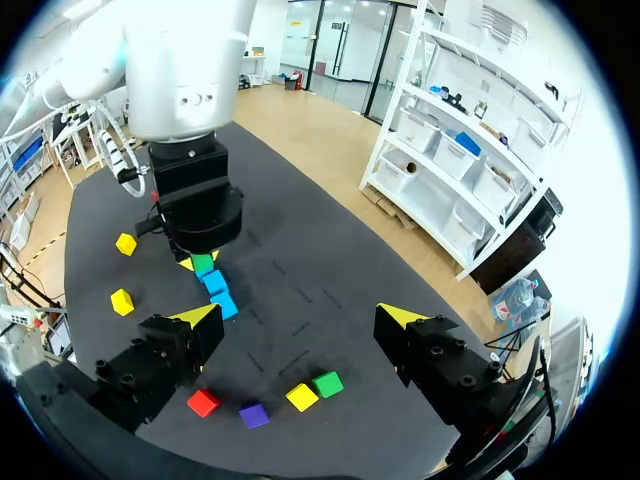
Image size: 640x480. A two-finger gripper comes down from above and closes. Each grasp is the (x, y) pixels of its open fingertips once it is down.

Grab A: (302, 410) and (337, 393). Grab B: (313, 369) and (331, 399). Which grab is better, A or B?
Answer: B

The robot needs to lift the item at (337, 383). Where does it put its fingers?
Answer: [[307, 392], [340, 375]]

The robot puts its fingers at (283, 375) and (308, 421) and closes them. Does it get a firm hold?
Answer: Yes

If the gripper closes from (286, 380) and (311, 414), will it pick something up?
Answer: Yes

